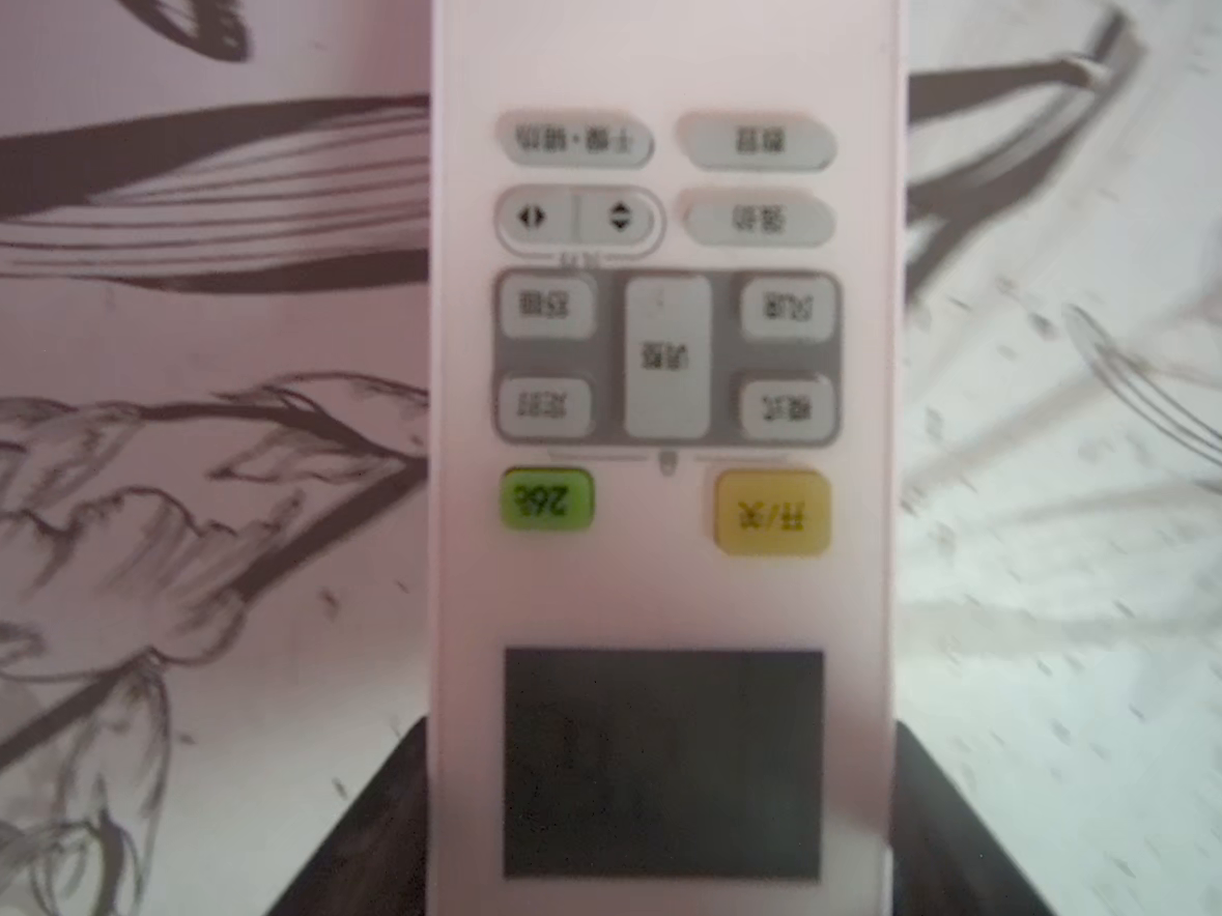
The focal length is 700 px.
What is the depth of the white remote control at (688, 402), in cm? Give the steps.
Actual span ≈ 5.3 cm
Endpoints: (431, 400), (895, 405)
Apparent span = √((895 - 431)² + (405 - 400)²) = 464 px
Distance from the camera = focal length × actual span / apparent span = 700 × 5.3 / 464 = 8.0 cm
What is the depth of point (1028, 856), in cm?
13.1
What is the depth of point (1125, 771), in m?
0.131
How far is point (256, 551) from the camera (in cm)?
11.4
